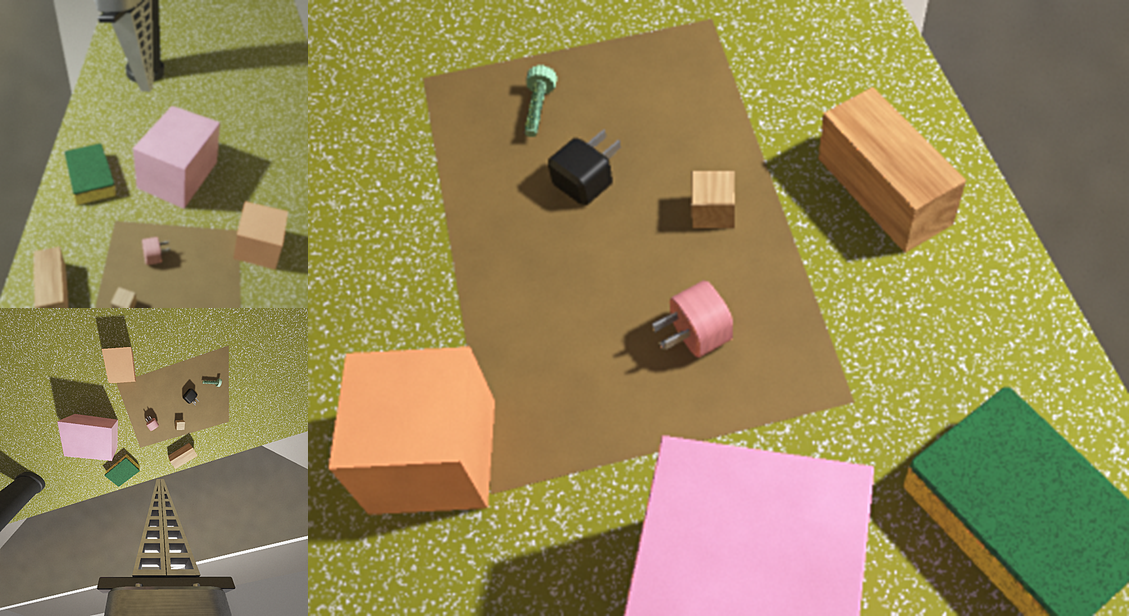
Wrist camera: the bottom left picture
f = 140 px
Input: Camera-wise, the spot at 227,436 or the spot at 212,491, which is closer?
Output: spot at 227,436
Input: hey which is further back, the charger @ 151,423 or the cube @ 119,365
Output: charger
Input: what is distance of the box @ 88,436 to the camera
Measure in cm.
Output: 34.2
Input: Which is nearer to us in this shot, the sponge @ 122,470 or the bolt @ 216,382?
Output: bolt
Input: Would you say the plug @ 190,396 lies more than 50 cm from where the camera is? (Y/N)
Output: N
